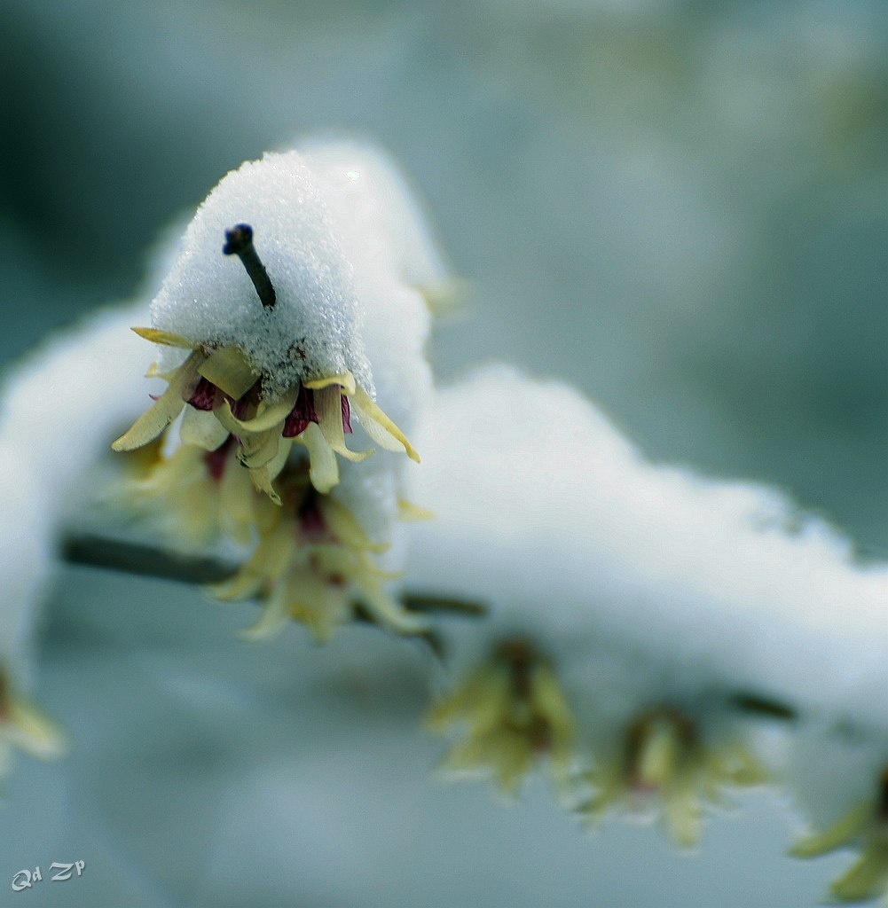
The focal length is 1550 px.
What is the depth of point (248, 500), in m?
0.149
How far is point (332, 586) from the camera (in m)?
0.159
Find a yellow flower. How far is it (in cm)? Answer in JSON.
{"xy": [259, 415], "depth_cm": 12.7}
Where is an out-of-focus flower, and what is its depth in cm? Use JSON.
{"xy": [314, 567], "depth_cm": 15.8}
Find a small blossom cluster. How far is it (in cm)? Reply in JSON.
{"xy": [279, 400], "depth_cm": 12.7}
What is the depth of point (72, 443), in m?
0.206
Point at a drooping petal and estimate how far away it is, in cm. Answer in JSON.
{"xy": [161, 408], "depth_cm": 13.0}
